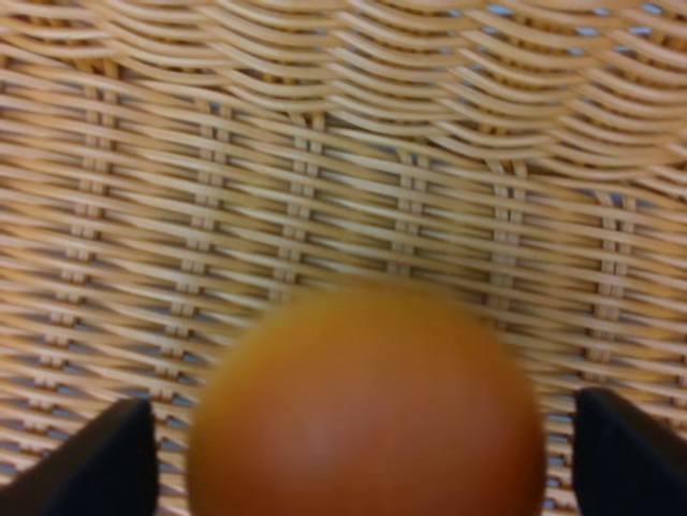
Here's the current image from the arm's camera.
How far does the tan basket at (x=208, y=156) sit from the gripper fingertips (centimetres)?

Around 7.5 centimetres

